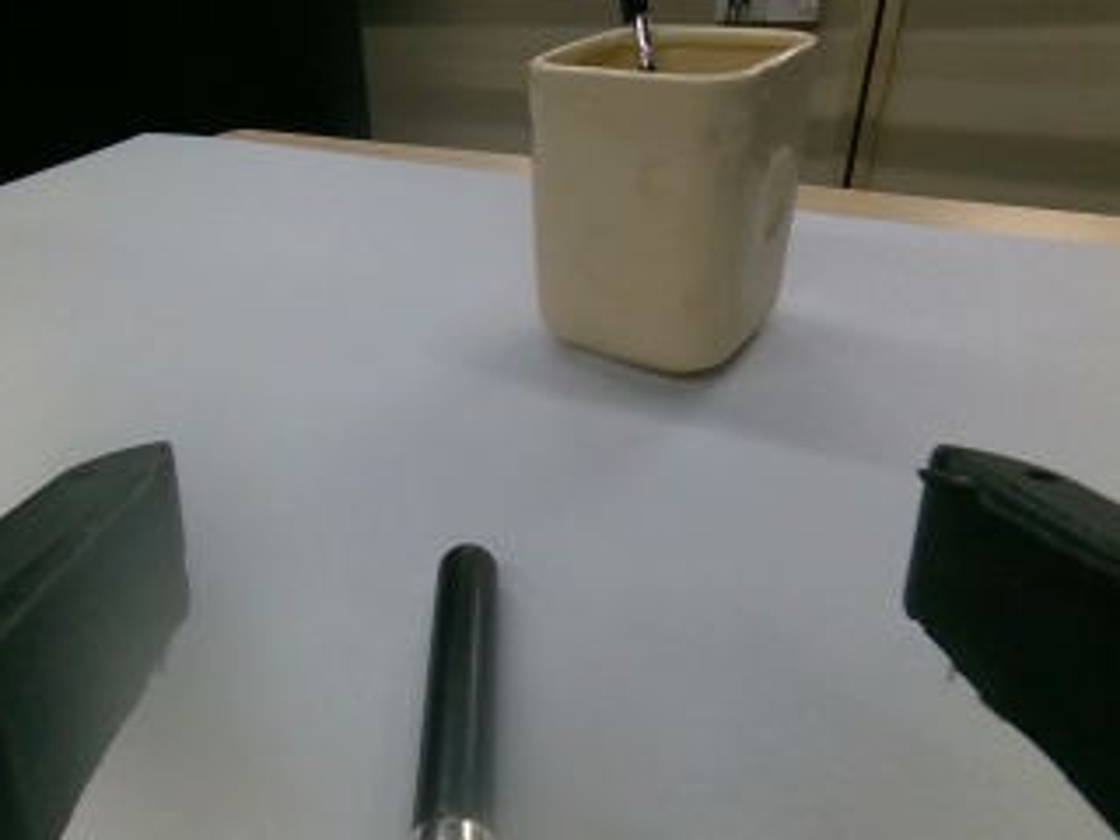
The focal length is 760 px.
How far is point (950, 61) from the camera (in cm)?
120.6
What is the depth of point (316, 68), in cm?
130.9
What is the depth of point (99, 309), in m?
0.38
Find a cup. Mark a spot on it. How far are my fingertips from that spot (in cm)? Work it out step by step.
Where the fingertips would meet: at (535, 462), depth ~ 11.2 cm
Cup: at (663, 194), depth ~ 24.6 cm
Forward = object depth - fingertip depth = 24.6 - 11.2 = 13.4 cm
Right of the fingertips ~ 5.2 cm
Down from the fingertips ~ -7.9 cm
Total distance = sqrt(forward**2 + right**2 + down**2) = sqrt(13.4**2 + 5.2**2 + (-7.9)**2) = 16.4 cm
